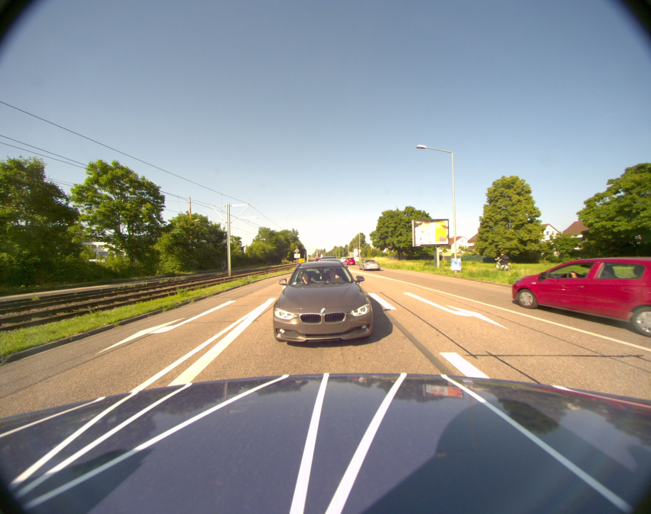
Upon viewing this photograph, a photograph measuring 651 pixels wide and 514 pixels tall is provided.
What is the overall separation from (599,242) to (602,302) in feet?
128

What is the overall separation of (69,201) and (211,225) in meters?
18.6

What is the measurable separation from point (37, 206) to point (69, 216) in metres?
1.76

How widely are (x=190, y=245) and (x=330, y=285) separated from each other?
106ft

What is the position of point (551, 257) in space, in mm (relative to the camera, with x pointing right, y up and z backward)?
(37297, 306, -37930)

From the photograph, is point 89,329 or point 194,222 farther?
point 194,222

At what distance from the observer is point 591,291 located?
5000 millimetres

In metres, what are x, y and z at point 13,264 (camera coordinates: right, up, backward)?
(-20.85, -0.36, -15.23)

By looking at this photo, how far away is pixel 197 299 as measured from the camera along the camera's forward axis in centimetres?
979

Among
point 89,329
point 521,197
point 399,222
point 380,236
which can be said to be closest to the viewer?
point 89,329

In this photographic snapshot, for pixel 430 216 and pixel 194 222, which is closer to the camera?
pixel 194 222

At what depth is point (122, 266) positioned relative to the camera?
76.0 ft

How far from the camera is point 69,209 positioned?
17.2 m

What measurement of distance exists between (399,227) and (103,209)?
54108mm

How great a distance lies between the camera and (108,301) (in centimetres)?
1097

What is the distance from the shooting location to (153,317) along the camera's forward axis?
721cm

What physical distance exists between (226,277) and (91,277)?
34.9 feet

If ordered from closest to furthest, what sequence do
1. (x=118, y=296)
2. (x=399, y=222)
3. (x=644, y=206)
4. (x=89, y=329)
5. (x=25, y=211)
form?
1. (x=89, y=329)
2. (x=118, y=296)
3. (x=25, y=211)
4. (x=644, y=206)
5. (x=399, y=222)

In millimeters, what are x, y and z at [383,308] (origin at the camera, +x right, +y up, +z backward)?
(1826, -1569, -7363)

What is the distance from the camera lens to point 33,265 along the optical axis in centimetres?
1614

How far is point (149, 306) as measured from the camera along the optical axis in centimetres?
845

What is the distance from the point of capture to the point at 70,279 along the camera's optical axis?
18.9 m

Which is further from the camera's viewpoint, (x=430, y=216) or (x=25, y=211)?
(x=430, y=216)
